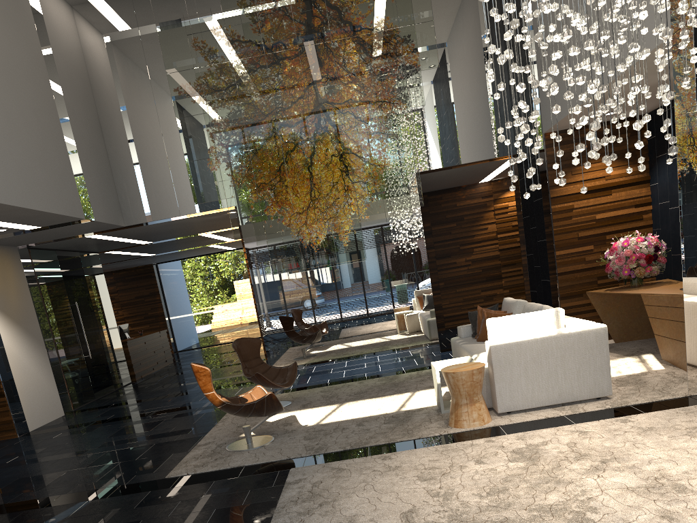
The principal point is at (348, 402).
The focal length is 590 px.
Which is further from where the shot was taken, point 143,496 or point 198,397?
point 198,397

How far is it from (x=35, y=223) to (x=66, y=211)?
52 cm

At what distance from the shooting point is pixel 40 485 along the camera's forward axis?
5784 mm

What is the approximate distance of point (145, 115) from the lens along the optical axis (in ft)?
29.1

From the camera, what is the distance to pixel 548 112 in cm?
723

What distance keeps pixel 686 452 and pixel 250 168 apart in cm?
663

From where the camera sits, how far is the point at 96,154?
28.3ft

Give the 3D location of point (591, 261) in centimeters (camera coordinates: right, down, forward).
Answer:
(325, -189, 785)

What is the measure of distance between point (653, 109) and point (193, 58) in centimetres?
601

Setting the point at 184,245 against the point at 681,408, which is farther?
the point at 184,245

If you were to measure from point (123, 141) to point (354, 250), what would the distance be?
4011mm

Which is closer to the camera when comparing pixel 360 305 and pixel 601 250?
pixel 601 250

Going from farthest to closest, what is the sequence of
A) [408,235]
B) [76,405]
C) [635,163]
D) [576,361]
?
[76,405], [408,235], [635,163], [576,361]

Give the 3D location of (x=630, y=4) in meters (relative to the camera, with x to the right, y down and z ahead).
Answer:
(1.22, -1.72, 2.54)

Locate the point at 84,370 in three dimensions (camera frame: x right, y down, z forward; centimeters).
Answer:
(-488, -59, 1083)

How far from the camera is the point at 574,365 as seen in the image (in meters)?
5.21

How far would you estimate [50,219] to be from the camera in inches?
295

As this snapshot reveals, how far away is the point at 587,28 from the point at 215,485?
3.90 m

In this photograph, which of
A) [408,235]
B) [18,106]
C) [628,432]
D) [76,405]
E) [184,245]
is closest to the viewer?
[628,432]

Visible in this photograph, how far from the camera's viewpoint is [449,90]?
28.5 ft

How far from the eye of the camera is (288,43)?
25.5ft

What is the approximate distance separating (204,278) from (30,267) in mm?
8900

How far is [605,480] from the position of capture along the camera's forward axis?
359 centimetres
